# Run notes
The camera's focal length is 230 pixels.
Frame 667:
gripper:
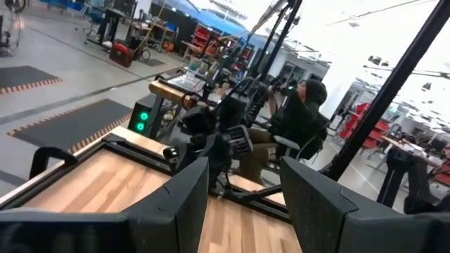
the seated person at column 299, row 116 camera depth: 6.6 ft
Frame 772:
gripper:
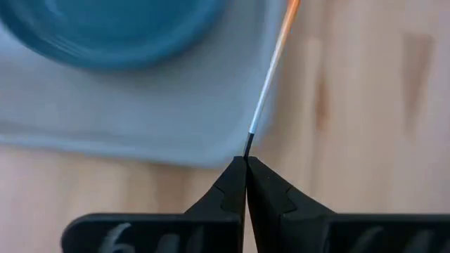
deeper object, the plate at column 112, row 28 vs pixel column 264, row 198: the plate at column 112, row 28
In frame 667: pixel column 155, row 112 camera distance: 6.7 ft
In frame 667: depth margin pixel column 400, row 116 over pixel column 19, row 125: 9.2 ft
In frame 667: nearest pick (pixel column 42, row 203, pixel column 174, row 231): pixel column 174, row 231
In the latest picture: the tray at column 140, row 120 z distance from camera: 0.8 ft
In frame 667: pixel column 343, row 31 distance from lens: 16.1 ft
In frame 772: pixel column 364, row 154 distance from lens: 0.8 ft
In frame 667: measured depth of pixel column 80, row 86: 10.7 ft
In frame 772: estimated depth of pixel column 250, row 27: 0.8 ft
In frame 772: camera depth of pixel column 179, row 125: 0.8 ft
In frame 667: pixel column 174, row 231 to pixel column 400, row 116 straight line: 20.0 ft
